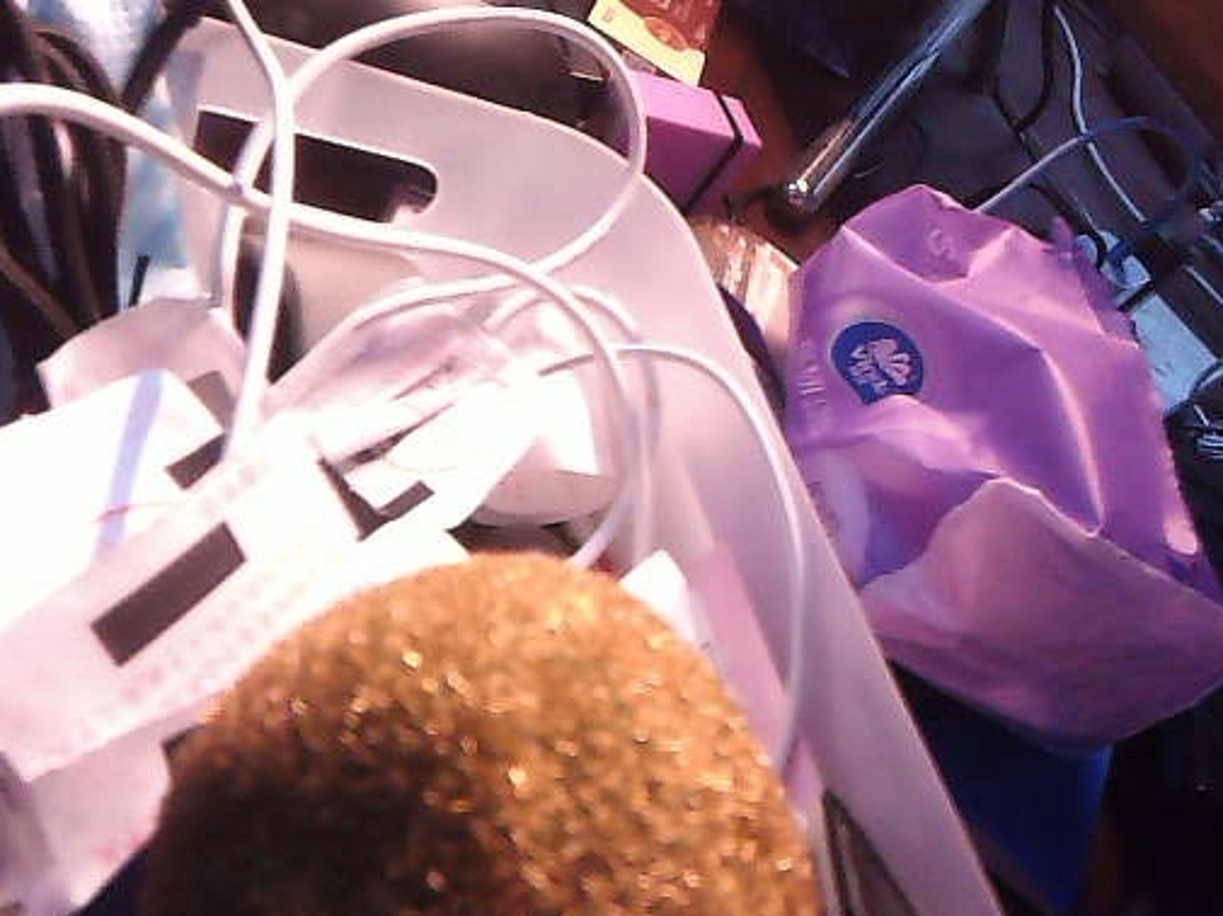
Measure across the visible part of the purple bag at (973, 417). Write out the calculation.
Physical size ≈ 16.0 cm
Edge pixels: (878, 205), (1118, 737)
Size in pixels = √((1118 − 878)² + (737 − 205)²) = 584 px
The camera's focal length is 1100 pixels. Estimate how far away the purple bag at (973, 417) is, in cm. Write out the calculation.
Distance from the camera = focal length × physical size / size in pixels = 1100 × 16.0 / 584 = 30.1 cm
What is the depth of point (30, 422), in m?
0.146
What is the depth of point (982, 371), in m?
0.286
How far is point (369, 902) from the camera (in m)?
0.069
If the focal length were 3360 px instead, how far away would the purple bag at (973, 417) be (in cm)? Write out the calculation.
Distance from the camera = focal length × physical size / size in pixels = 3360 × 16.0 / 584 = 92.1 cm
